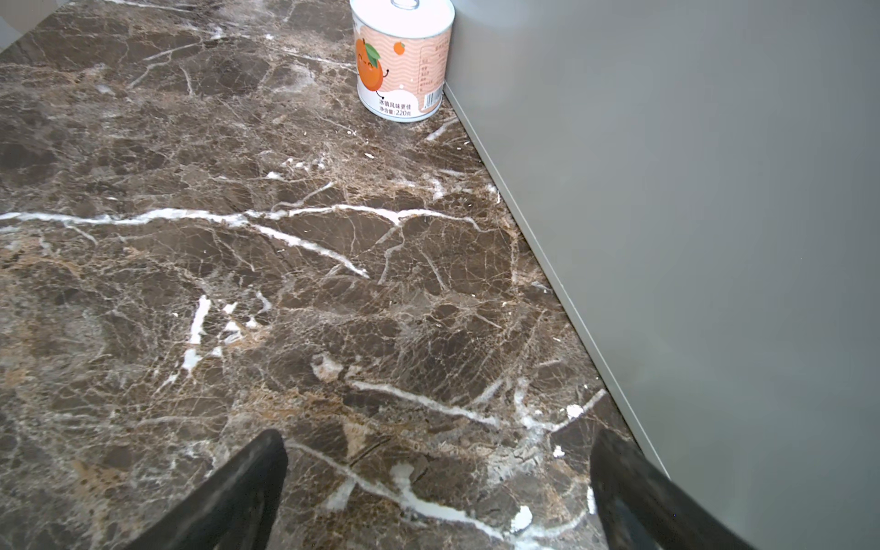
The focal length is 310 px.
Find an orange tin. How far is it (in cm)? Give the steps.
Position in the image: (404, 62)
Edge pixels: (356, 61), (447, 61)
Span in the image = 447 - 356 = 91 px
True span ≈ 6.9 cm
Depth = focal length · true span / span in the image = 310 · 6.9 / 91 = 23.5 cm
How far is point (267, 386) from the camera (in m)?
0.16
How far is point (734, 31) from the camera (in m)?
0.09
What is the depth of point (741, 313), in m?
0.11
